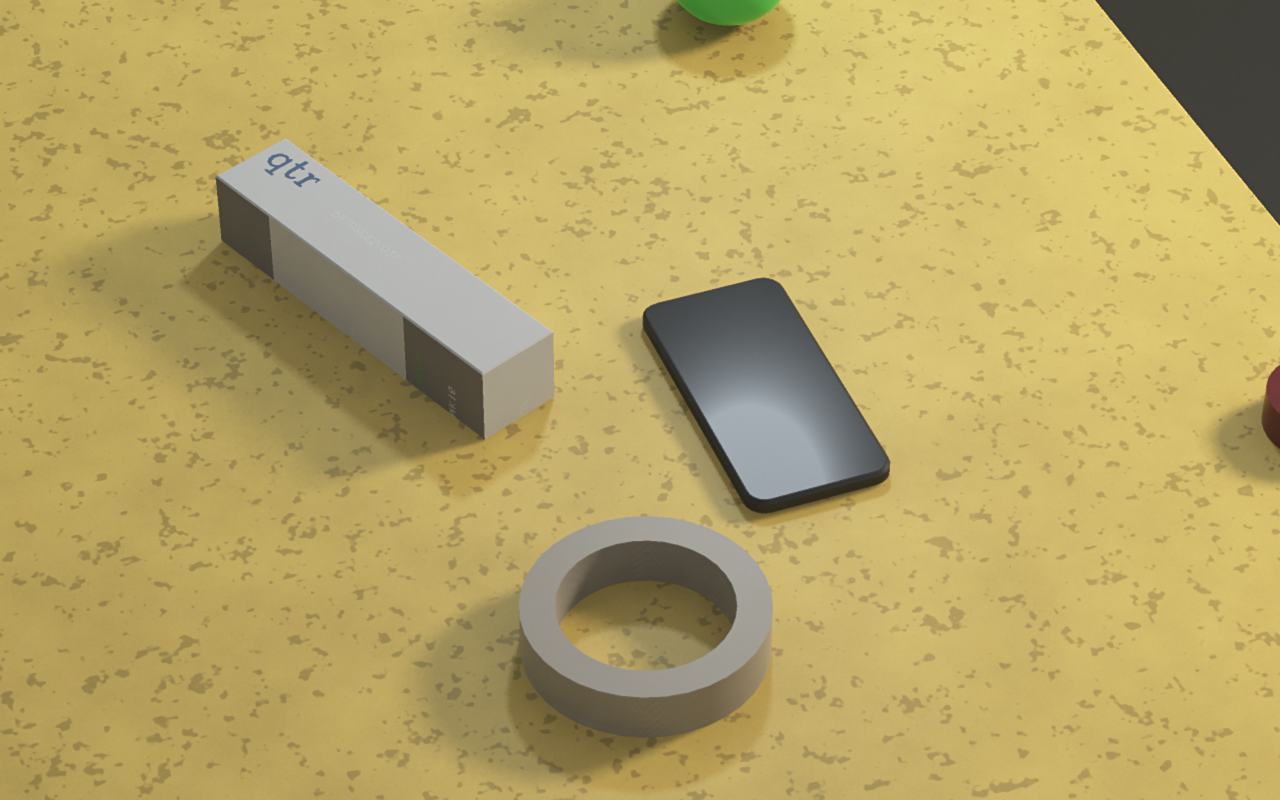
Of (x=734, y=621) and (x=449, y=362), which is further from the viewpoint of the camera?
(x=449, y=362)

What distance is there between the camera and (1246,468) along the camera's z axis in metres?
1.701

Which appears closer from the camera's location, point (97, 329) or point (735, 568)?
point (735, 568)

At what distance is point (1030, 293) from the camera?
178.8 centimetres

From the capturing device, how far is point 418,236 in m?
1.756

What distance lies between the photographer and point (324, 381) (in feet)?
5.718

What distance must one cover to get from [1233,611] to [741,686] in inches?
8.56

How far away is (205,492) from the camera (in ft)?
5.542

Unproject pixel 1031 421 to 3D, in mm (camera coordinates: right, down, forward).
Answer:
(175, 10, 1724)

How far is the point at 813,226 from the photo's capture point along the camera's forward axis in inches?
71.81

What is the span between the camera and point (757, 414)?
5.626 ft

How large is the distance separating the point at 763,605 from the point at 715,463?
0.115m

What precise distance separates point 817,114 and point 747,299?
0.501 ft

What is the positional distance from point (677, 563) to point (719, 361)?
135 millimetres

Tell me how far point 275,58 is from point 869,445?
1.329 feet

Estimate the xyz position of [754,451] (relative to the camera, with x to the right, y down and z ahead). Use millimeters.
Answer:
(50, 23, 1697)

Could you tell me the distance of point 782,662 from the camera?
1.614 meters

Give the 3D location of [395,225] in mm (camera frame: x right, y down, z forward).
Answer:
(-112, -80, 1762)

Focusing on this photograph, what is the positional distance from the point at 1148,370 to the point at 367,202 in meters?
0.365

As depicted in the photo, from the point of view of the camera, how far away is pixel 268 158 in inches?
70.76
